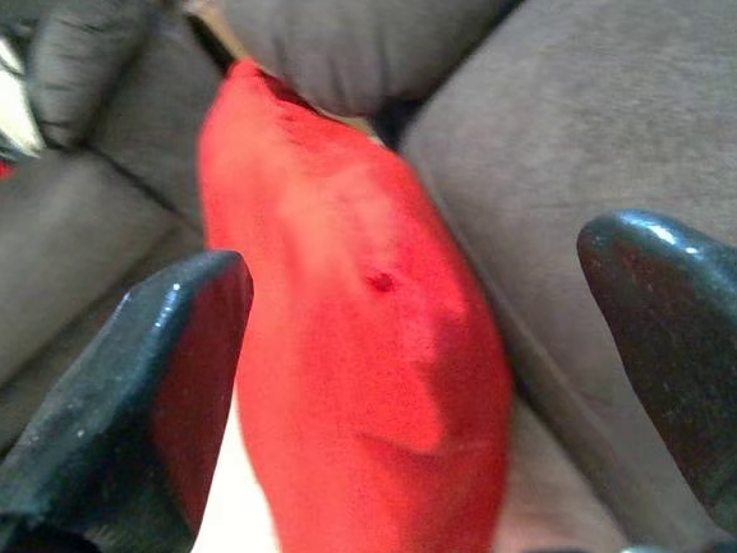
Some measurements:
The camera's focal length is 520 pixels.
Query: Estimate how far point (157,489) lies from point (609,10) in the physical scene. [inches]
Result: 8.1 in
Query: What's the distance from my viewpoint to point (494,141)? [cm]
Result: 20.5 cm
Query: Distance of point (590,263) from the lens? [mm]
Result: 99 mm
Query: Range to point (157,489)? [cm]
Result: 6.2 cm
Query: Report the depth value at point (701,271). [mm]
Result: 70 mm
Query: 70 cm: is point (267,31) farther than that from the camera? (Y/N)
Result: N
